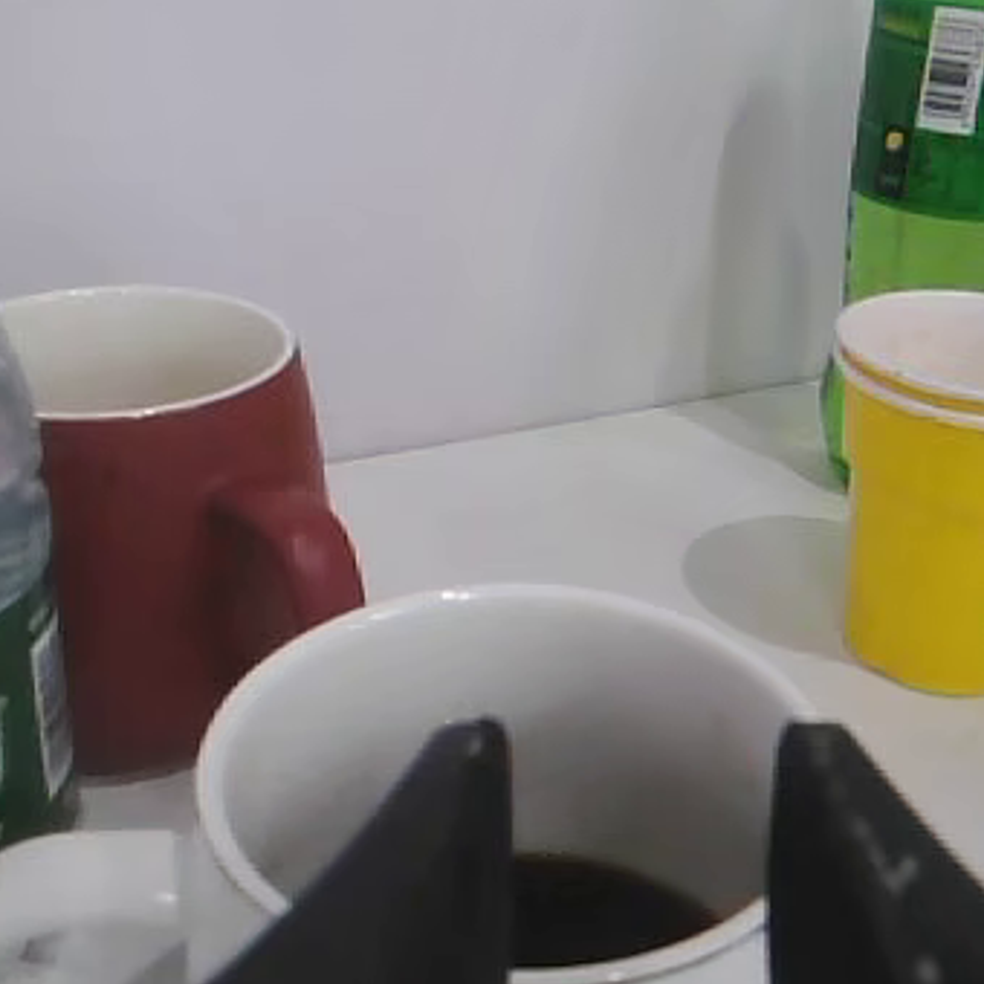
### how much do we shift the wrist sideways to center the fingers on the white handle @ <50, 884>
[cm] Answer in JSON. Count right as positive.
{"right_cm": -7.0}

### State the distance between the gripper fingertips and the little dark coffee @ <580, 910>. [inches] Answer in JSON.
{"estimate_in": 4.3}

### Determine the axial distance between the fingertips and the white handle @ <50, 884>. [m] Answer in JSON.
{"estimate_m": 0.041}

